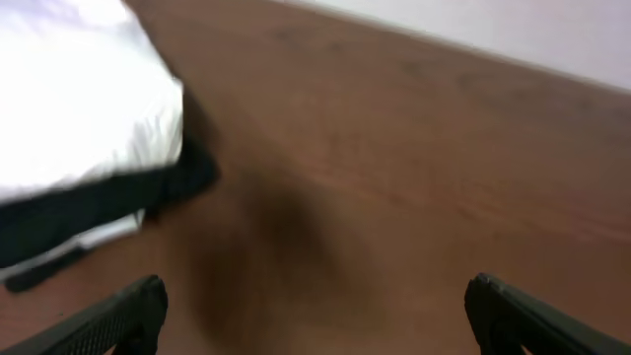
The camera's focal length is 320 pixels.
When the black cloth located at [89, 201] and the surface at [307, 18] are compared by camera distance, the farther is the surface at [307, 18].
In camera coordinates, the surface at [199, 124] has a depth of 34.5 centimeters.
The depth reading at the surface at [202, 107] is 35.9 centimeters.
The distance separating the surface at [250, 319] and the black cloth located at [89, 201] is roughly 14.5 centimeters.
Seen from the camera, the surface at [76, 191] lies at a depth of 18.3 centimeters.
